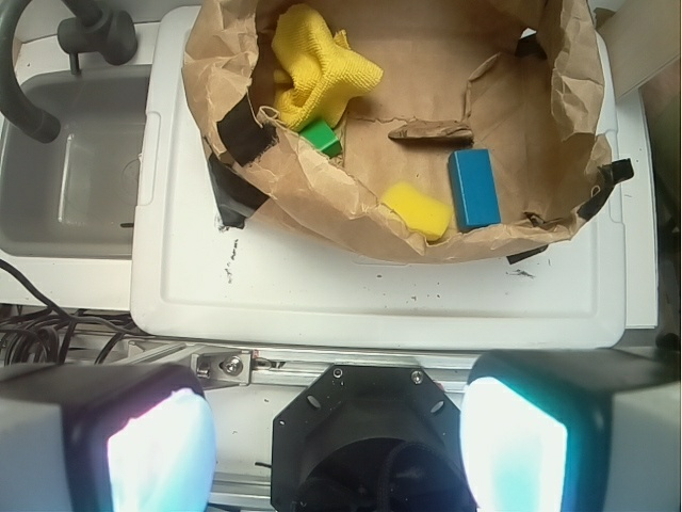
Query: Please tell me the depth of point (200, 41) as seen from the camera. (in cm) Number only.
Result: 19.5
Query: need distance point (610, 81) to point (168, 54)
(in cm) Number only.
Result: 39.5
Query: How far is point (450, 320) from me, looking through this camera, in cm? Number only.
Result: 27.6
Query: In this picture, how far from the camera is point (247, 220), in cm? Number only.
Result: 28.7
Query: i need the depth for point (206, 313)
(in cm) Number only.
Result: 28.0
